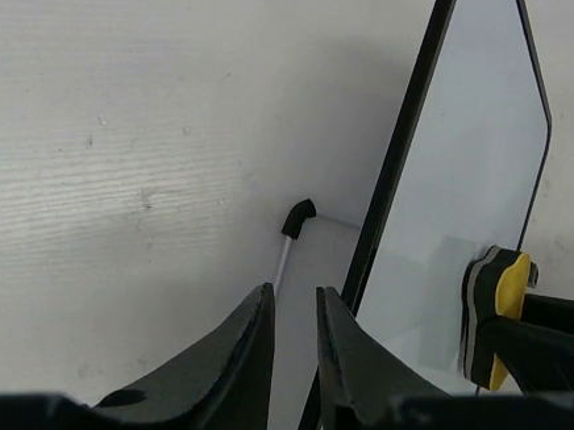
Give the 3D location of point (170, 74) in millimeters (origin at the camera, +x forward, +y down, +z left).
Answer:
(294, -78, 64)

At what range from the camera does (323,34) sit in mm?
321

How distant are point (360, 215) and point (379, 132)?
0.055m

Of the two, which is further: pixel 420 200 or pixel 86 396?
pixel 86 396

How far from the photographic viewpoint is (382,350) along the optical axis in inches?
3.70

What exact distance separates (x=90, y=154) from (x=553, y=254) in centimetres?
32.0

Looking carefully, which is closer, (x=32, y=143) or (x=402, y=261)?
(x=402, y=261)

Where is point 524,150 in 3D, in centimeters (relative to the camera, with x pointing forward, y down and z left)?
(30.3, -3.9, -14.2)

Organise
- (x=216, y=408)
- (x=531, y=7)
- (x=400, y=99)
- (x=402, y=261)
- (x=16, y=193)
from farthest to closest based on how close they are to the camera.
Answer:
(x=531, y=7) > (x=400, y=99) > (x=16, y=193) > (x=402, y=261) > (x=216, y=408)

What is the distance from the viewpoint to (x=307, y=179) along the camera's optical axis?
12.42 inches

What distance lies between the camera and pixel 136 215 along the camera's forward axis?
0.286m

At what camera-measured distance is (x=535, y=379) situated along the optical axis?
0.748 feet

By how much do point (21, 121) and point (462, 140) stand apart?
0.216m

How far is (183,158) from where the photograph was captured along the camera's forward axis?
0.966ft

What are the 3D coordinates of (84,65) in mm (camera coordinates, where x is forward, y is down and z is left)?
(281, -79, 106)

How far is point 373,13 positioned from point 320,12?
0.036m

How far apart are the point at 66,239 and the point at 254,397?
209 mm

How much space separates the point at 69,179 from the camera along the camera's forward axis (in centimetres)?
27.7

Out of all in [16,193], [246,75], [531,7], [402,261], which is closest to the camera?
[402,261]

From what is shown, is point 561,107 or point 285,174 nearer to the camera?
point 285,174

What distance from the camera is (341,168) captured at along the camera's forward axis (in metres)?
0.322

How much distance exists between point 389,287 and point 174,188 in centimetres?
15.3

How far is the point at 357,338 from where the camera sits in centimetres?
10.0
